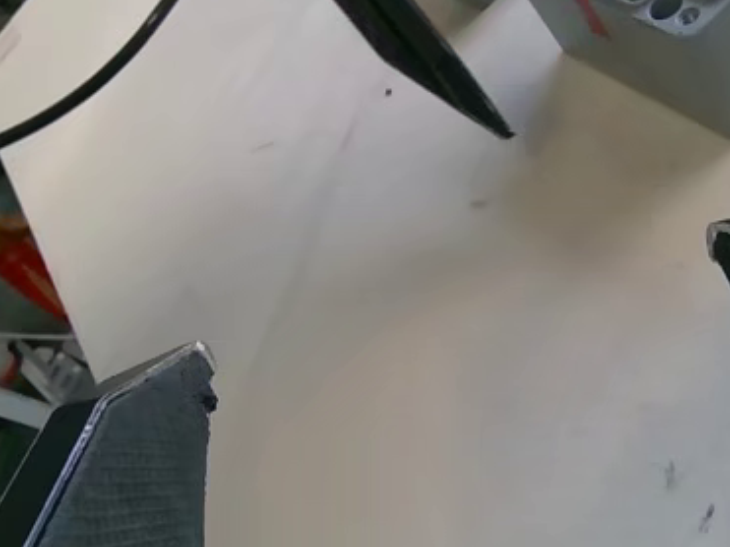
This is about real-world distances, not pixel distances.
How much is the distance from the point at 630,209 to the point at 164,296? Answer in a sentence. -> distance from the point at 630,209 to the point at 164,296 is roughly 0.21 m
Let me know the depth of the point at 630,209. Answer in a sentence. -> The photo places the point at 630,209 at a depth of 0.22 m.
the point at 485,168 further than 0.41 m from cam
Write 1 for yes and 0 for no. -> 0
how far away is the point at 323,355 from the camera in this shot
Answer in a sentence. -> The point at 323,355 is at a depth of 0.27 m.
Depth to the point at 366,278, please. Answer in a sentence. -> The point at 366,278 is at a depth of 0.27 m.
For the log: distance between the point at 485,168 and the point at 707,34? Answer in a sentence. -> A straight line from the point at 485,168 to the point at 707,34 would be 0.10 m long.
